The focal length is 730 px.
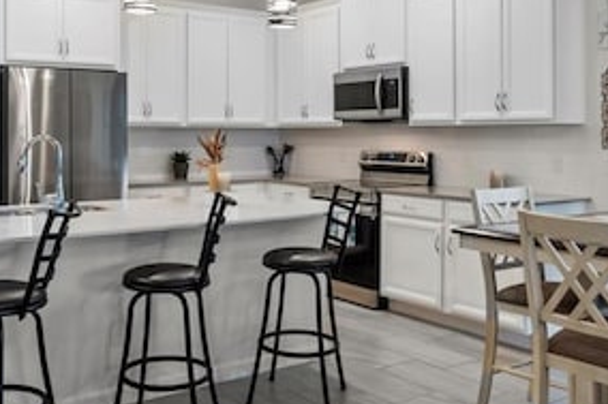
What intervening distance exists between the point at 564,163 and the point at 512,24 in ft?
3.09

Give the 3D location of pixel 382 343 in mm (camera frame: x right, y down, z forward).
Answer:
(453, 842, 4574)

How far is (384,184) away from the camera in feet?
18.9

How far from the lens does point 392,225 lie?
17.2ft

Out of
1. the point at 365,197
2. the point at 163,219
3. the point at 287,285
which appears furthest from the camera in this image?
the point at 365,197

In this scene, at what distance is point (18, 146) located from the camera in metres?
4.60

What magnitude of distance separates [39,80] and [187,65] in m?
1.54

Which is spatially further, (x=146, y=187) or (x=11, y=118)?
(x=146, y=187)

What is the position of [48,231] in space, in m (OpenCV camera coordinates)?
(-0.90, 0.11, 2.49)

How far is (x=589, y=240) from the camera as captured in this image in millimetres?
2432

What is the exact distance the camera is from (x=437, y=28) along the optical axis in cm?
511

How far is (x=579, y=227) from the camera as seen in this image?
2437 mm

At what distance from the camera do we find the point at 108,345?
132 inches

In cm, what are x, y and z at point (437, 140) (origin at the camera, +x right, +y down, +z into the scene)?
(99, -48, 563)

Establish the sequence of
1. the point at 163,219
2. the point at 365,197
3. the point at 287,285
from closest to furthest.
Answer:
the point at 163,219, the point at 287,285, the point at 365,197

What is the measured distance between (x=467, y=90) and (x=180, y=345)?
263cm

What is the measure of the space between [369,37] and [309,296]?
2350 millimetres

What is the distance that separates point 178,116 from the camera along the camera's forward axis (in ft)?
19.6

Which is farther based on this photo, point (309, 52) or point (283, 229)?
point (309, 52)

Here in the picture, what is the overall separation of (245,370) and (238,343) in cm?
15

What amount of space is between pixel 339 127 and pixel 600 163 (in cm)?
238

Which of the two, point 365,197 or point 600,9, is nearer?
point 600,9

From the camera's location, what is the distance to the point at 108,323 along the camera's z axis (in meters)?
3.35
